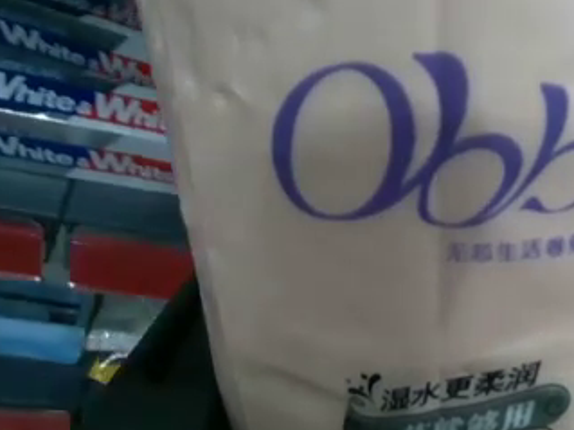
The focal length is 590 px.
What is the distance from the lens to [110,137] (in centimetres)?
39.1

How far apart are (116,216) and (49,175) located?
0.051 m

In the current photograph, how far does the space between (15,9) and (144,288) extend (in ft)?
0.667

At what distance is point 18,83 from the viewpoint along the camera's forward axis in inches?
15.24

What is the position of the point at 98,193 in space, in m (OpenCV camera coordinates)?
(-0.121, -0.014, 0.422)

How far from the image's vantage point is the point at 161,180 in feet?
1.382

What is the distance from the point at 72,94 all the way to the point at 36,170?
2.44 inches

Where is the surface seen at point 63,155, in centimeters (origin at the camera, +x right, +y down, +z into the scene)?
(-13.7, -3.7, 40.8)

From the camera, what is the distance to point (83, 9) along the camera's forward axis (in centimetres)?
43.6

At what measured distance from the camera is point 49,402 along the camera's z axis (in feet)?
2.452

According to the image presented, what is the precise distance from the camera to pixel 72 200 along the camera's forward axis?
416 millimetres

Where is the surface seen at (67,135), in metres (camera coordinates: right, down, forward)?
(-0.129, -0.047, 0.391)

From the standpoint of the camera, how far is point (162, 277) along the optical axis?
41.5 centimetres

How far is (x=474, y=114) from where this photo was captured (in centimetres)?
5.4

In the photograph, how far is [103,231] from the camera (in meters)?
0.408
